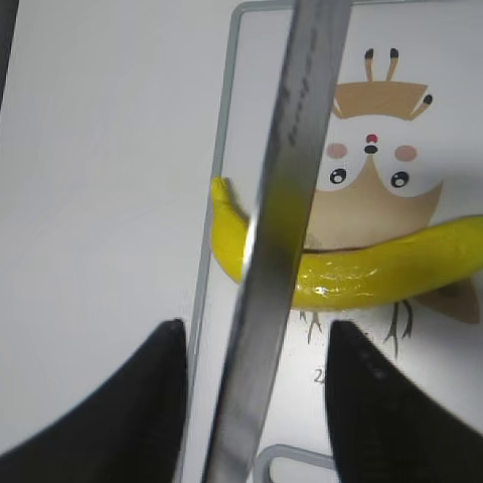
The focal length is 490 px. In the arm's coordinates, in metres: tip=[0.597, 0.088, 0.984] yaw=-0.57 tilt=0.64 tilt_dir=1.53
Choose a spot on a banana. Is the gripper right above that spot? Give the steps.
Banana: at (406, 267)
Spot straight below the gripper: (363, 334)
Gap right in the picture ≈ 0.028 m
Gap up in the picture ≈ 0.037 m
Picture right, in the arm's axes = (cos(yaw), sin(yaw)) = (cos(-0.57), sin(-0.57)) = (0.842, -0.540)
Picture up, in the arm's axes = (-sin(yaw), cos(yaw)) = (0.540, 0.842)
Move = gap right × picture right + gap up × picture up = 0.028 × (0.842, -0.540) + 0.037 × (0.540, 0.842) = (0.044, 0.016) m
Goal = tip + move = (0.597, 0.088) + (0.044, 0.016) = (0.641, 0.104) m
Length of the move = √(0.044² + 0.016²) = 0.047 m
Lined up (within 0.02 m)? 0.047 ≥ 0.02, so no
